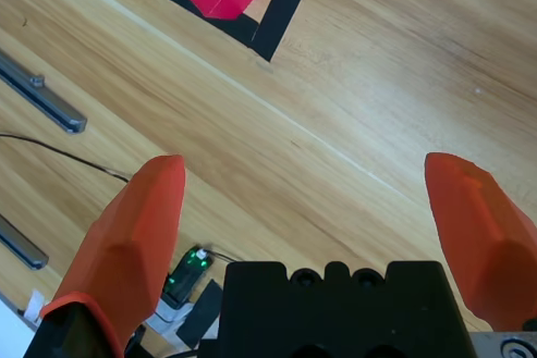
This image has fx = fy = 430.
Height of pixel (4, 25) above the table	0.0 inches
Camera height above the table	11.3 inches
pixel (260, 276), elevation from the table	8.8 inches
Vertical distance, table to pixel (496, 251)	7.2 inches
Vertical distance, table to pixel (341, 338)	9.0 inches
